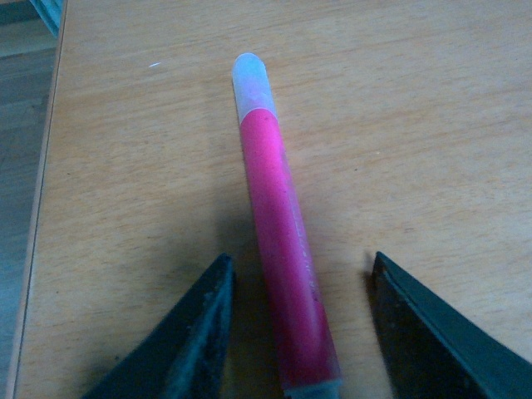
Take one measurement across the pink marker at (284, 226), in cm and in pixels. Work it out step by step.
Actual size ~ 1.5 cm
Edges: (256, 232), (303, 223)
Size in pixels = sqrt((303 - 256)**2 + (232 - 223)**2) = 48 px
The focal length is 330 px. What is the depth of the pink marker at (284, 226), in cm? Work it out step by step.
Distance = focal length * actual size / size in pixels = 330 * 1.5 / 48 = 10.3 cm
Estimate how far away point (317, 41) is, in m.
0.171
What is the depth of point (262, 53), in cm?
16.8
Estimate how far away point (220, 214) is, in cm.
12.2
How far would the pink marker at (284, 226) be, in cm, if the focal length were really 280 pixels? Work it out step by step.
Distance = focal length * actual size / size in pixels = 280 * 1.5 / 48 = 8.8 cm
